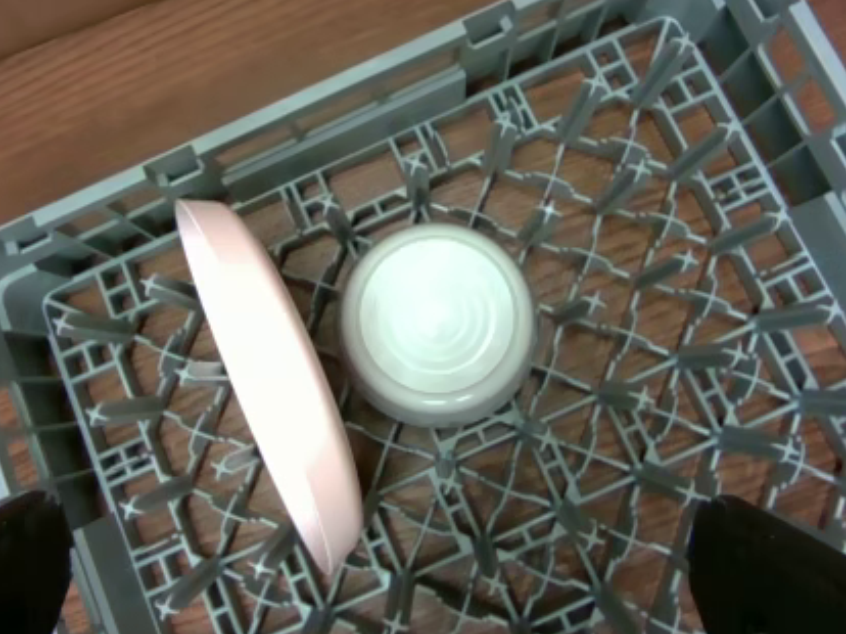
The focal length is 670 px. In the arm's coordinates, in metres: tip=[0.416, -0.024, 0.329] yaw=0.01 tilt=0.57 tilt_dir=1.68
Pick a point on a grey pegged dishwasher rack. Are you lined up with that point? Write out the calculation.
Grey pegged dishwasher rack: pixel (17, 330)
Spot straight below the gripper: (408, 421)
Offset right in the image ≈ -0.242 m
Offset up in the image ≈ 0.048 m
Image right, in the arm's axes = (cos(yaw), sin(yaw)) = (cos(0.01), sin(0.01)) = (1.000, 0.010)
Image up, in the arm's axes = (-sin(yaw), cos(yaw)) = (-0.010, 1.000)
Move = offset right × image right + offset up × image up = -0.242 × (1.000, 0.010) + 0.048 × (-0.010, 1.000) = (-0.242, 0.046) m
Goal = tip + move = (0.416, -0.024) + (-0.242, 0.046) = (0.174, 0.022) m
Distance to move = √((-0.242)² + 0.046²) = 0.246 m
Lined up (within 0.02 m)? 0.246 ≥ 0.02, so no
